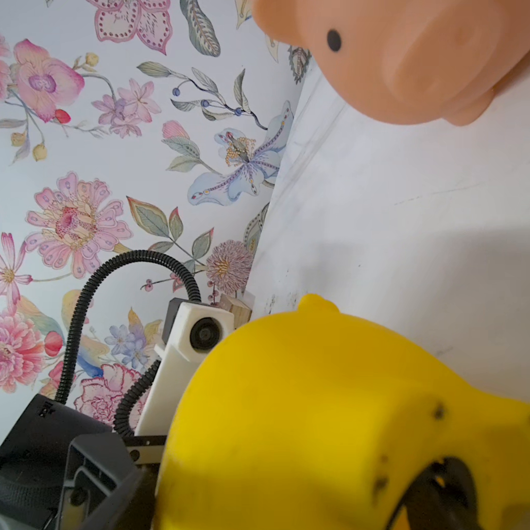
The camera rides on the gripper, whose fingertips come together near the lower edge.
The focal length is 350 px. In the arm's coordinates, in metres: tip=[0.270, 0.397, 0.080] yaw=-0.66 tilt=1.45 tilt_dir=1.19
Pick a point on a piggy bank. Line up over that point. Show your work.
Piggy bank: at (415, 61)
Spot straight below the gripper: (281, 493)
Gap right in the image ~ 0.087 m
Gap up in the image ~ 0.100 m
Image right, in the arm's axes = (cos(yaw), sin(yaw)) = (cos(-0.66), sin(-0.66)) = (0.790, -0.613)
Image up, in the arm's axes = (-sin(yaw), cos(yaw)) = (0.613, 0.790)
Move = gap right * image right + gap up * image up = 0.087 * (0.790, -0.613) + 0.100 * (0.613, 0.790) = (0.130, 0.026) m
New position = tip + move = (0.270, 0.397) + (0.130, 0.026) = (0.400, 0.423) m
Length of the move = sqrt(0.130**2 + 0.026**2) = 0.133 m
Lined up before moving (within 0.02 m)? 0.133 >= 0.02, so no
